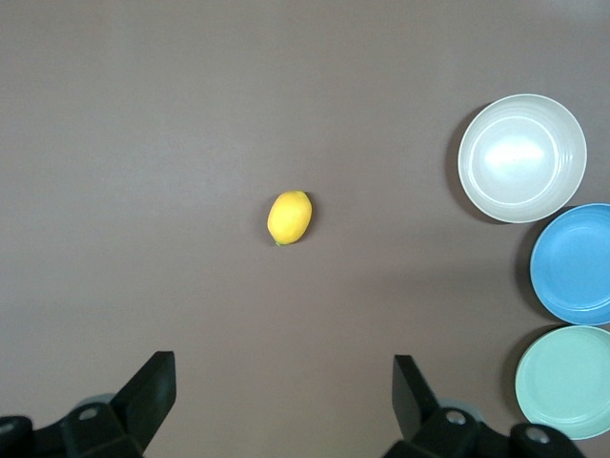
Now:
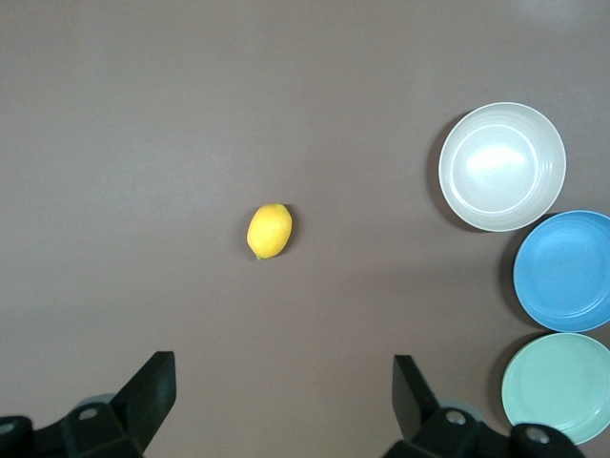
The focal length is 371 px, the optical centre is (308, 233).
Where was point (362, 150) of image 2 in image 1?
[382, 140]
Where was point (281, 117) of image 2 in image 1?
[303, 106]
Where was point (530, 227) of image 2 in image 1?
[548, 219]
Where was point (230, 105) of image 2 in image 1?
[253, 93]
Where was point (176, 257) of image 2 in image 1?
[197, 241]
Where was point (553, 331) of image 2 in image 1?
[568, 324]
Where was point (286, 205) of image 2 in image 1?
[306, 192]
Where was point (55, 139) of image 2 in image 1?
[83, 124]
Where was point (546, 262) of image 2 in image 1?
[563, 255]
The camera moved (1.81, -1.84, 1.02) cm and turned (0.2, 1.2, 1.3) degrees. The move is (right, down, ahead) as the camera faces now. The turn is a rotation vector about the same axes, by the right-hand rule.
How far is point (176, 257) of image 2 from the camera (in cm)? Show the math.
Same point in image 1: (197, 241)
Lens distortion: small
Corrected for the turn = (197, 241) rotated by (-0.2, -1.2, -1.3) degrees = (189, 245)
Shift in x = 189 − 176 = 13 px
Pixels from centre = 189 − 308 = -119 px
Depth = (focal length × move right − pixels from centre × move ahead) ÷ shift = (371 × 1.81 − (-119) × 1.02) ÷ 13 = (671.51 − (-121.38)) ÷ 13 = 792.89 ÷ 13 = 61.0 cm
